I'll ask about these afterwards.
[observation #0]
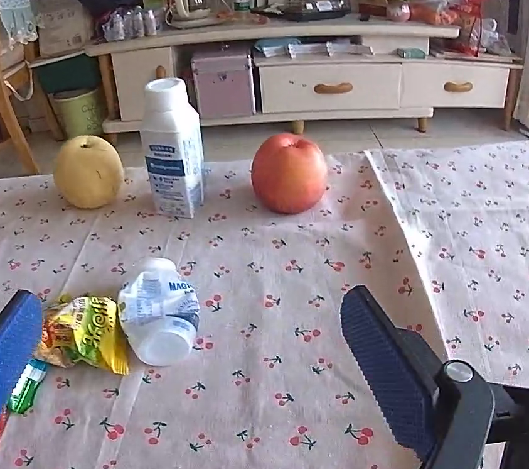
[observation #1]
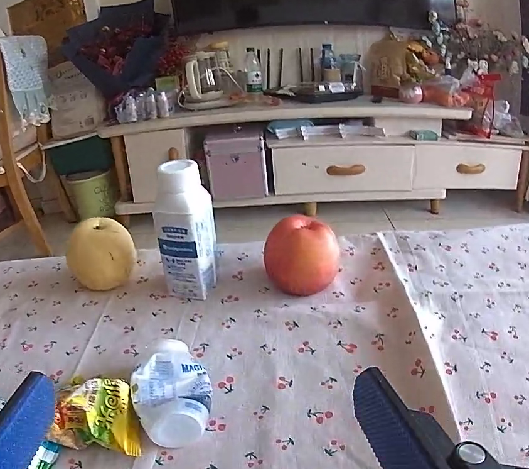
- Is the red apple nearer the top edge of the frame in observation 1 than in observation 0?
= no
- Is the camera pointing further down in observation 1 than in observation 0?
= no
